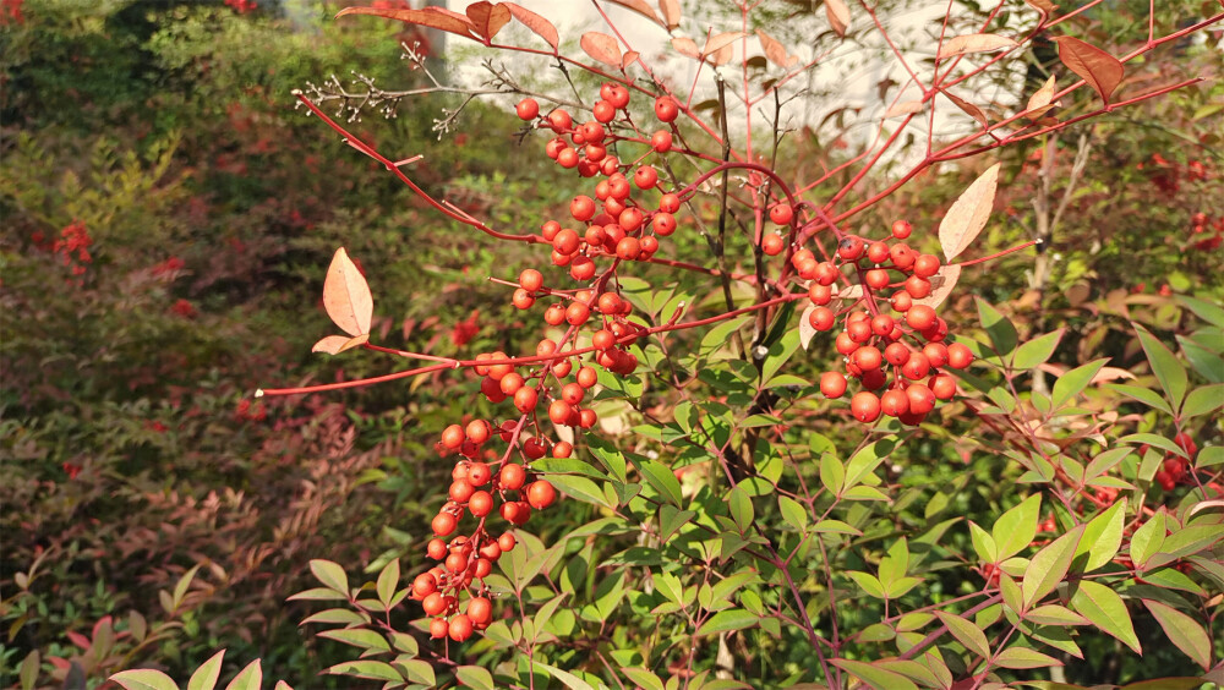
Query: Work out how long the dried brown leaf located at (968, 213) is.
Result: ~2.8 cm
Query: Report the longest visible dimension of the cluster of red berries located at (550, 367).
Result: ~15.7 cm
Query: how far apart the cluster of red berries located at (550, 367) and the green leaf located at (1164, 366)
Result: ~20.5 cm
Query: How far from the camera would you say the green leaf located at (1164, 366) is?
Result: ~28.3 cm
Query: the red leaf located at (348, 295), width
Result: ~1.2 cm
Query: Estimate the green leaf located at (1164, 366)'s real width, not how big it looks in the image.
Result: ~0.9 cm
